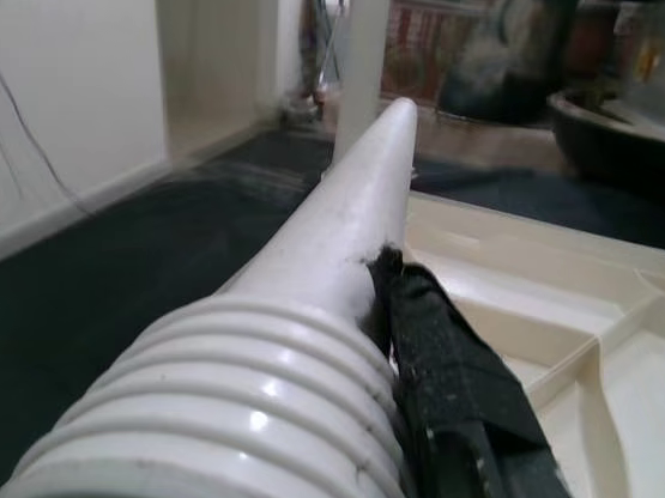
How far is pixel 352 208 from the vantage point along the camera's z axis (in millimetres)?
119

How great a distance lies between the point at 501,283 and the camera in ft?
1.283

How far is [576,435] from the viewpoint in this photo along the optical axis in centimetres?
24.7

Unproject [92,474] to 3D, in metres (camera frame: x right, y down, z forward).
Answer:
(-0.028, 0.027, 0.057)

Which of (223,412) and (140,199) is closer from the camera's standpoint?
(223,412)

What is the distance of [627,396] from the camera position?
28.0 centimetres

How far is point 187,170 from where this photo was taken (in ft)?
1.742

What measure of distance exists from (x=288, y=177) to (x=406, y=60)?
56.9 cm

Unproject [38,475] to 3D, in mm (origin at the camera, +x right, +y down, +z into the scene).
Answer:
(-37, 28, 59)

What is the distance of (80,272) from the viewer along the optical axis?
341 mm

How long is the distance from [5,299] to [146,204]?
0.541ft

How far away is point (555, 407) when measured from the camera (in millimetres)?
262

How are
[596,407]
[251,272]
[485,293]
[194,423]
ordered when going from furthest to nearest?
[485,293]
[596,407]
[251,272]
[194,423]

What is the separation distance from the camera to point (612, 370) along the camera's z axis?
0.298 metres

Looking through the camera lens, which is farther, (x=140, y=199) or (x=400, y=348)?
(x=140, y=199)

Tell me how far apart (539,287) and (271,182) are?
297 millimetres

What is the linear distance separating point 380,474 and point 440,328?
0.94 inches

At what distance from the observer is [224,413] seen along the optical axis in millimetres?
61

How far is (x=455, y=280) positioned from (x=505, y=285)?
0.137ft

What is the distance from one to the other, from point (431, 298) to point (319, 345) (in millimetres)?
26

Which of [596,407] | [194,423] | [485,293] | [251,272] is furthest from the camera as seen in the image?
[485,293]

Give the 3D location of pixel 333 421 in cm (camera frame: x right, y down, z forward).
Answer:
(0.0, 2.2, 6.2)
